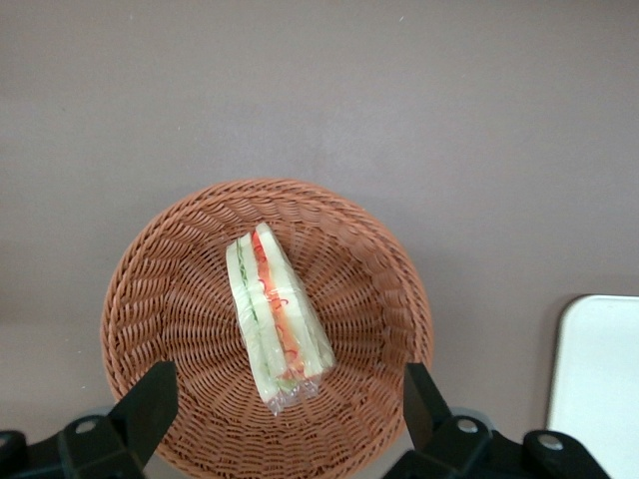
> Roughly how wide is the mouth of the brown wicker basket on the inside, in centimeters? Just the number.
26
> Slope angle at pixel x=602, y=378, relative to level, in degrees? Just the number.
0
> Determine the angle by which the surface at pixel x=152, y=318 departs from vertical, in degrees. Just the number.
29
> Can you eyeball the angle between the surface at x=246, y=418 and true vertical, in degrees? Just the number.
86
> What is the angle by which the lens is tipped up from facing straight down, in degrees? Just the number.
6
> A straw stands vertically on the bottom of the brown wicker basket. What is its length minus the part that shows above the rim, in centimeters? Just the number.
4
